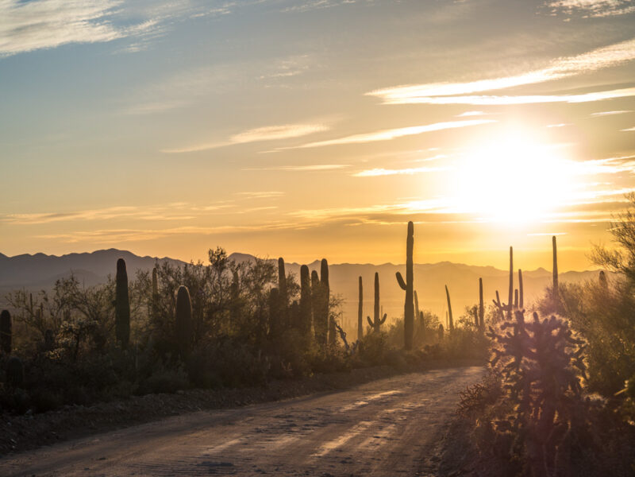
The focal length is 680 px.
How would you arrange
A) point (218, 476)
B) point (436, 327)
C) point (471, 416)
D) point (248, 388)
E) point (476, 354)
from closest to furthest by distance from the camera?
point (218, 476) → point (471, 416) → point (248, 388) → point (476, 354) → point (436, 327)

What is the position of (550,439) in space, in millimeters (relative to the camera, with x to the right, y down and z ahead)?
(3340, 2874, 9773)

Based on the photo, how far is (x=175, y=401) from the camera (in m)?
19.1

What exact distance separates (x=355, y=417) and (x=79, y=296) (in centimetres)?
1686

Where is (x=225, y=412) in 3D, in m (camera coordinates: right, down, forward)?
(-2.50, 4.72, 18.56)

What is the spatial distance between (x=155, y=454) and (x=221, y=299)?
14.8 metres

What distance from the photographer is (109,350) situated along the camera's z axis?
72.9ft

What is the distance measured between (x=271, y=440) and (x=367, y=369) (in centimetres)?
1993

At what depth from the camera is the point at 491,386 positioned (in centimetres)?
1355

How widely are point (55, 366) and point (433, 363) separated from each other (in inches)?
1128

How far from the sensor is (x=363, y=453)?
12.7 meters

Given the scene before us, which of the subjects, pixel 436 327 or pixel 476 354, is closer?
pixel 476 354

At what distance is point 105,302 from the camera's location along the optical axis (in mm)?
30484

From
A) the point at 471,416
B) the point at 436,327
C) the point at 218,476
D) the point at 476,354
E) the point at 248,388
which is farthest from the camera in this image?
the point at 436,327

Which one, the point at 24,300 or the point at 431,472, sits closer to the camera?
the point at 431,472

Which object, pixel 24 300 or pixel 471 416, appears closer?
pixel 471 416

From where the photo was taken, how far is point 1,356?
2117 centimetres

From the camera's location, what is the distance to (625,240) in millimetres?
26125

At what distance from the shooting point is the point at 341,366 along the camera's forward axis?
100ft

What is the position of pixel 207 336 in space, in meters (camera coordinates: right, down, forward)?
(-4.19, 3.74, 26.00)

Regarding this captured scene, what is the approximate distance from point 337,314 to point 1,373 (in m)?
22.0

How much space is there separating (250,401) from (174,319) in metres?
5.62

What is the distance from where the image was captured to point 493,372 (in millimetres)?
12914
